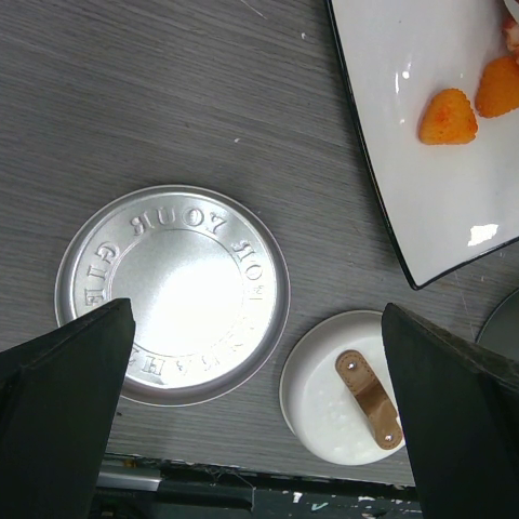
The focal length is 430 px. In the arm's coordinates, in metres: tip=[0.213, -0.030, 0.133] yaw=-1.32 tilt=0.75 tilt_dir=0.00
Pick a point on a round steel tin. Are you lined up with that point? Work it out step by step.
Round steel tin: at (199, 265)
Where the gripper would land if lowered straight down: (216, 258)
Error right in the picture ≈ -0.010 m
Error up in the picture ≈ -0.005 m
Picture right, in the arm's axes = (cos(yaw), sin(yaw)) = (cos(-1.32), sin(-1.32)) = (0.248, -0.969)
Picture up, in the arm's axes = (-sin(yaw), cos(yaw)) = (0.969, 0.248)
Move = error right × picture right + error up × picture up = -0.010 × (0.248, -0.969) + (-0.005) × (0.969, 0.248) = (-0.007, 0.008) m
Target = tip + move = (0.213, -0.030) + (-0.007, 0.008) = (0.206, -0.022) m
Length of the move = √((-0.007)² + 0.008²) = 0.011 m
Lined up (within 0.02 m)? 0.011 < 0.02, so yes
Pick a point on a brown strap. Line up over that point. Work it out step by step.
Brown strap: at (357, 375)
Where the gripper would land if lowered straight down: (216, 258)
Error right in the picture ≈ 0.087 m
Error up in the picture ≈ -0.075 m
Picture right, in the arm's axes = (cos(yaw), sin(yaw)) = (cos(-1.32), sin(-1.32)) = (0.248, -0.969)
Picture up, in the arm's axes = (-sin(yaw), cos(yaw)) = (0.969, 0.248)
Move = error right × picture right + error up × picture up = 0.087 × (0.248, -0.969) + (-0.075) × (0.969, 0.248) = (-0.051, -0.103) m
Target = tip + move = (0.213, -0.030) + (-0.051, -0.103) = (0.162, -0.133) m
Length of the move = √((-0.051)² + (-0.103)²) = 0.115 m
Already lined up (within 0.02 m)? 0.115 ≥ 0.02, so no
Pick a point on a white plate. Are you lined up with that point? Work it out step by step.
White plate: at (455, 202)
Where the gripper would land if lowered straight down: (216, 258)
Error right in the picture ≈ 0.156 m
Error up in the picture ≈ 0.035 m
Picture right, in the arm's axes = (cos(yaw), sin(yaw)) = (cos(-1.32), sin(-1.32)) = (0.248, -0.969)
Picture up, in the arm's axes = (-sin(yaw), cos(yaw)) = (0.969, 0.248)
Move = error right × picture right + error up × picture up = 0.156 × (0.248, -0.969) + 0.035 × (0.969, 0.248) = (0.073, -0.142) m
Target = tip + move = (0.213, -0.030) + (0.073, -0.142) = (0.286, -0.172) m
Length of the move = √(0.073² + (-0.142)²) = 0.160 m
Lined up (within 0.02 m)? 0.160 ≥ 0.02, so no
